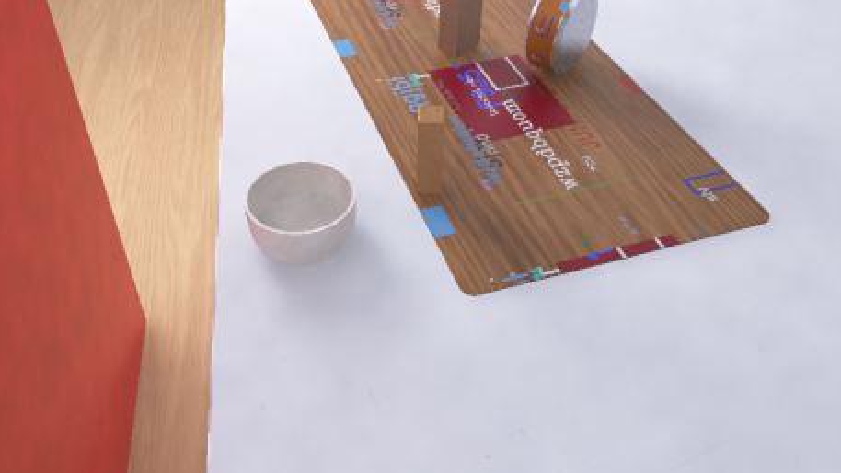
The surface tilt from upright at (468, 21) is 0 degrees.
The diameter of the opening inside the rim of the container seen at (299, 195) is 3.0 in.
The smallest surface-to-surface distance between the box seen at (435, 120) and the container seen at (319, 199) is 2.1 in.
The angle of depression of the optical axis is 44 degrees.
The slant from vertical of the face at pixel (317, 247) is 6 degrees.
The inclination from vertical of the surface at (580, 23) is 0 degrees.
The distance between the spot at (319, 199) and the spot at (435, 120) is 4.4 in.
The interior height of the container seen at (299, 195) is 1.2 in.
